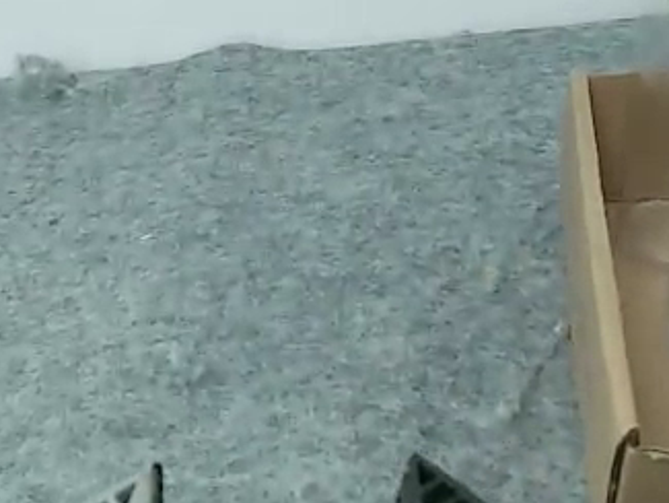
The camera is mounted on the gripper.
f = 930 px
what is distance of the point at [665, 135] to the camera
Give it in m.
Estimated at 0.312 m.
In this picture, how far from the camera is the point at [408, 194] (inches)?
I'd say 14.0 in.
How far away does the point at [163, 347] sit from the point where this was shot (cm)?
It's roughly 30.3 cm from the lens.
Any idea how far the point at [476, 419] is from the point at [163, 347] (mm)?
It comes to 105 mm.
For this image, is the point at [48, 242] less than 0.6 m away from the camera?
yes
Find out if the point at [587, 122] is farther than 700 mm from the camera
no
